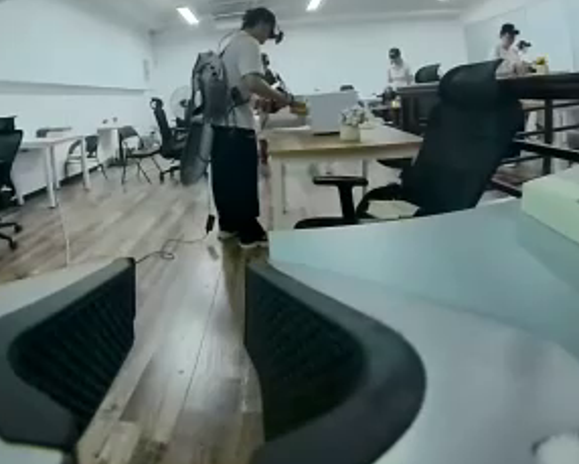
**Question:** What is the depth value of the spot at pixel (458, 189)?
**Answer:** 105.6 cm

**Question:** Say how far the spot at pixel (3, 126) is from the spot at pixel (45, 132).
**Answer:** 100.0 cm

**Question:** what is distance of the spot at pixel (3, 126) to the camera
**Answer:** 169.1 cm

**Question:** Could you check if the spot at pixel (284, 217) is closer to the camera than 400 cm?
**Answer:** yep

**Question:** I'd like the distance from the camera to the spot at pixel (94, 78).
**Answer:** 317.8 cm

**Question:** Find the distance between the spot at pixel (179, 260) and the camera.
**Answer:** 195.3 cm

